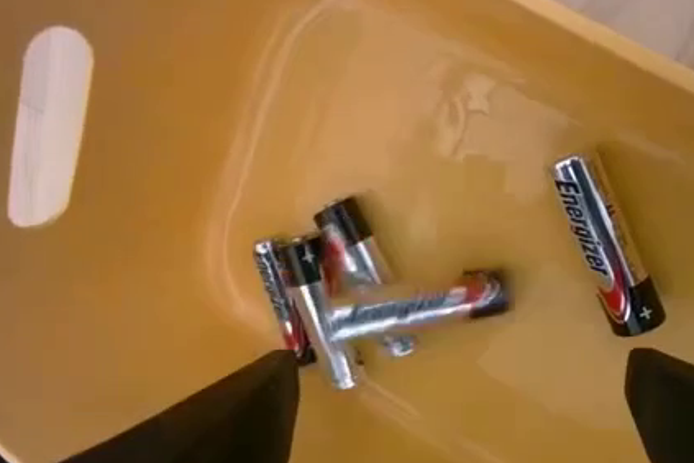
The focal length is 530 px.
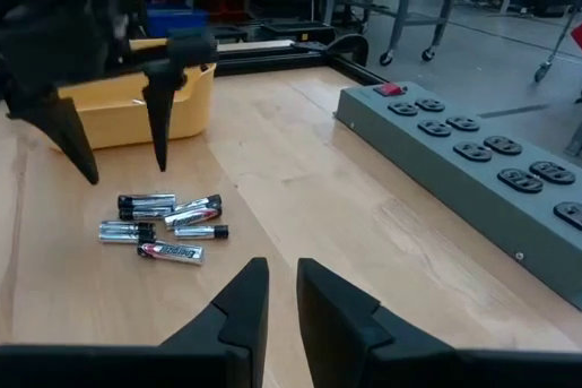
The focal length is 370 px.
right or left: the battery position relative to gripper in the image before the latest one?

Right

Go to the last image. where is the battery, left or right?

Left

